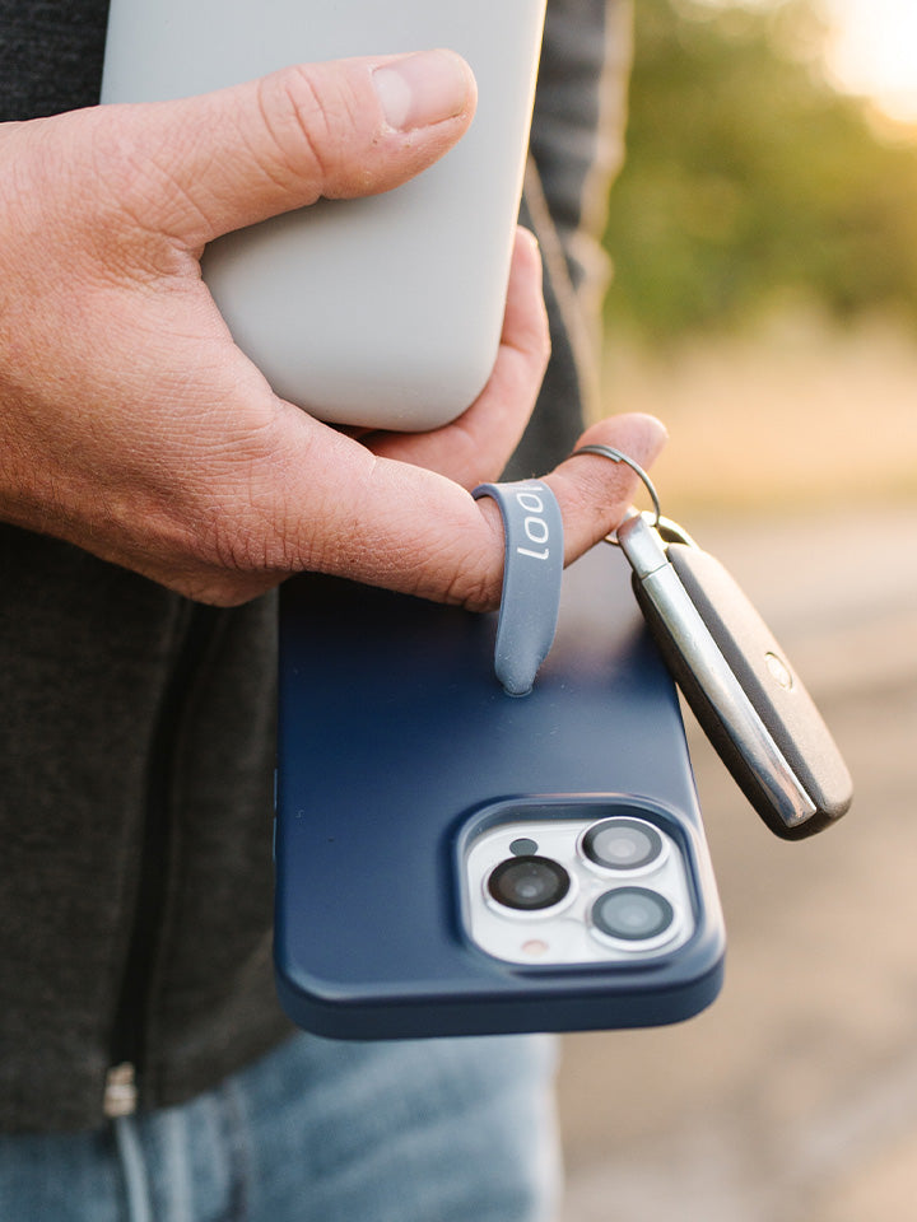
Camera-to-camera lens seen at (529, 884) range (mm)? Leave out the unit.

282

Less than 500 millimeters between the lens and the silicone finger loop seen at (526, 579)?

Yes

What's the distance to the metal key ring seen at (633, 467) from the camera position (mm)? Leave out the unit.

314

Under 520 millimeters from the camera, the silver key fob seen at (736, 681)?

Yes

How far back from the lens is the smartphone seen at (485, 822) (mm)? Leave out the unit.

287

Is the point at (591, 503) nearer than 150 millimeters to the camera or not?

No

